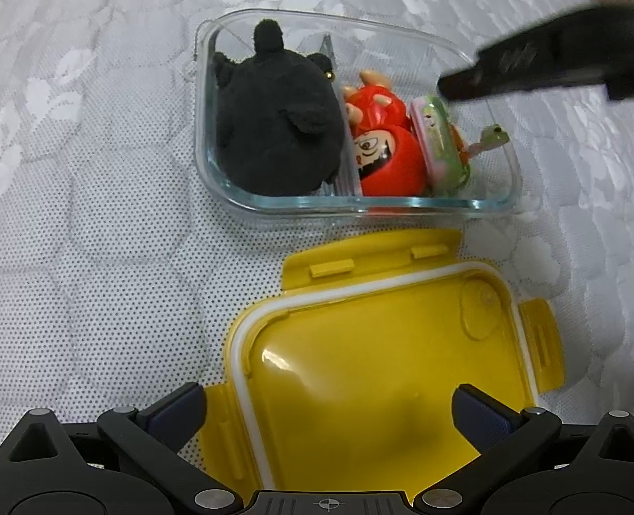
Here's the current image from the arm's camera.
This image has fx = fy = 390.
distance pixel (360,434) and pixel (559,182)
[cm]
Around 28.9 cm
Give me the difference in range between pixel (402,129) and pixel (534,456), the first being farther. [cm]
Around 14.2 cm
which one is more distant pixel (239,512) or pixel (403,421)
Pixel (403,421)
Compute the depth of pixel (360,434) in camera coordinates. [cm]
Around 18.9 cm
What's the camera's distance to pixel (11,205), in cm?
Around 17.8 cm
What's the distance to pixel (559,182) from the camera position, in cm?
Around 30.8 cm
